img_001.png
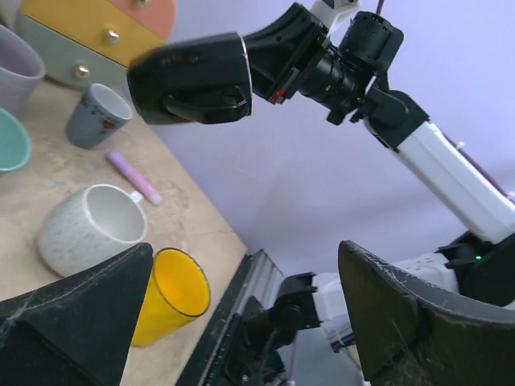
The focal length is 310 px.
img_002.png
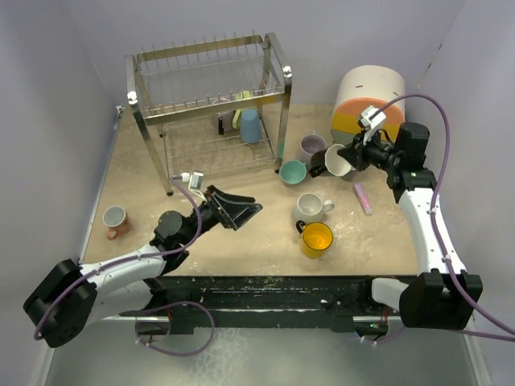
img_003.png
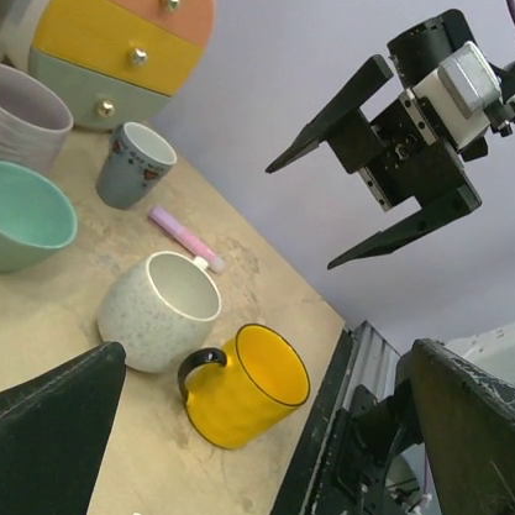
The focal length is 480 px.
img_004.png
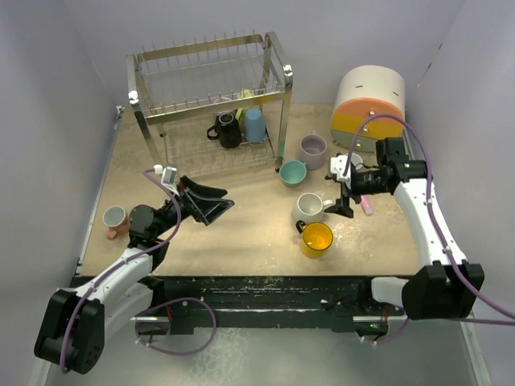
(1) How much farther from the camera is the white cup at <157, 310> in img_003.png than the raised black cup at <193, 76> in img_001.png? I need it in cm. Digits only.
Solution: 9.9
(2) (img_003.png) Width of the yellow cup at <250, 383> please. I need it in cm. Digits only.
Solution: 11.6
